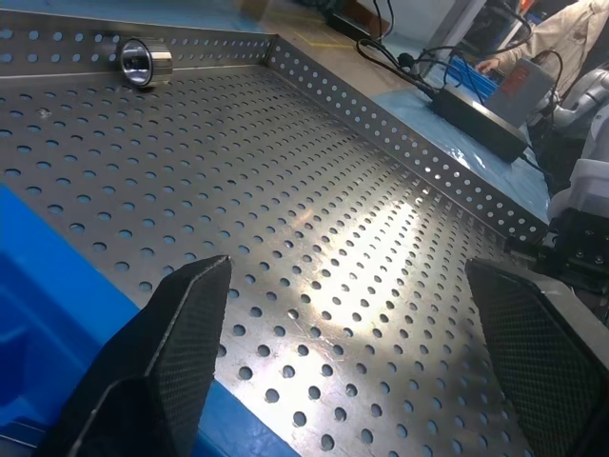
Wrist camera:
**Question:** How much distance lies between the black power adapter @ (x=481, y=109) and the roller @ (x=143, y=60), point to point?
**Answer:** 27.7 inches.

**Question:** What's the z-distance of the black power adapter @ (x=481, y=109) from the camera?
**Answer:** 30.3 inches.

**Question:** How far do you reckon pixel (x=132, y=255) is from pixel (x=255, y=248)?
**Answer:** 2.7 inches.

